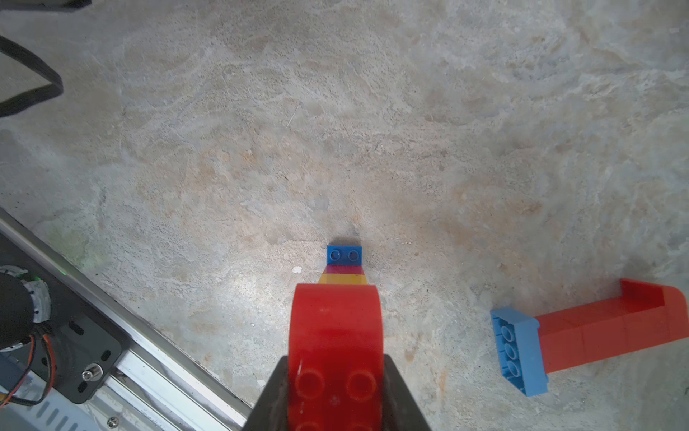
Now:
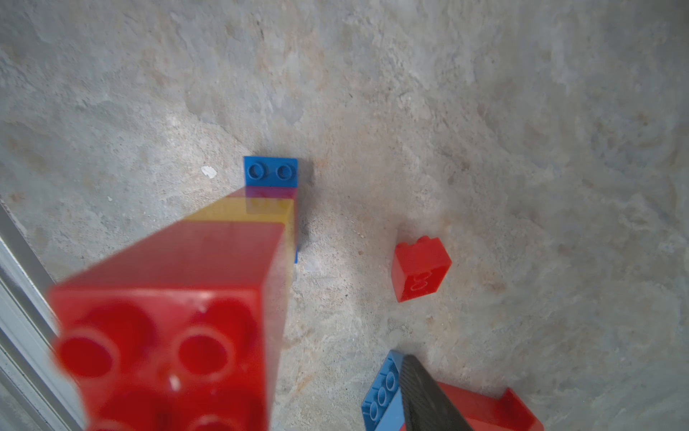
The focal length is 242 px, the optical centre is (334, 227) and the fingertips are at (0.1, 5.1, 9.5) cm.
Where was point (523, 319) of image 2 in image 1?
[578, 216]
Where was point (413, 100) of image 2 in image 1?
[384, 145]
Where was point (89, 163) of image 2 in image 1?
[235, 311]
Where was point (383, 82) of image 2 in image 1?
[361, 150]
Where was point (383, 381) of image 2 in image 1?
[502, 340]
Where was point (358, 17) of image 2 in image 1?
[328, 132]
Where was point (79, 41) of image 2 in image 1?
[206, 249]
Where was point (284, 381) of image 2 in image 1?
[427, 389]
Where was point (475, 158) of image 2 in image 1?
[446, 144]
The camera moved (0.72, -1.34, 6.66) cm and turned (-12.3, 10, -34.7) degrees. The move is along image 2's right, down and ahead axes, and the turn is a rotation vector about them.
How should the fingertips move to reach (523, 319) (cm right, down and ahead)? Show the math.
In image 1: (578, 216)
Lens distortion: small, but non-square pixels can throw off triangulation
Estimated depth ≈ 22.0 cm
Right of the camera ≈ 17.3 cm
Down from the camera ≈ 7.8 cm
Offset = (right, down, depth) - fingertips = (17.3, 7.8, 22.0) - (0.1, 5.1, 9.5) = (17.2, 2.7, 12.5) cm
Would closing now pinch that exact spot? no
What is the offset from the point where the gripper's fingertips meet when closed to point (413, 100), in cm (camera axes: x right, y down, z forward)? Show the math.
In image 1: (384, 145)
Lens distortion: small
With the camera's turn undone = (384, 145) rotated by (12.3, -10, 34.7) degrees = (401, 124)
Parallax in y = 124 - 100 = 24 px
Pixels from centre = 124 - 227 = -103 px
Depth = (focal length · move down - pixels from centre · move ahead) / parallax = (242 · (-1.34) - (-103) · 6.66) / 24 = (-324.28 - (-685.98)) / 24 = 361.7 / 24 = 15.1 cm
Right of the camera ≈ 4.9 cm
Down from the camera ≈ -7.4 cm
Offset = (right, down, depth) - fingertips = (4.9, -7.4, 15.1) - (0.1, 5.1, 9.5) = (4.8, -12.5, 5.6) cm
Would closing now pinch that exact spot? no
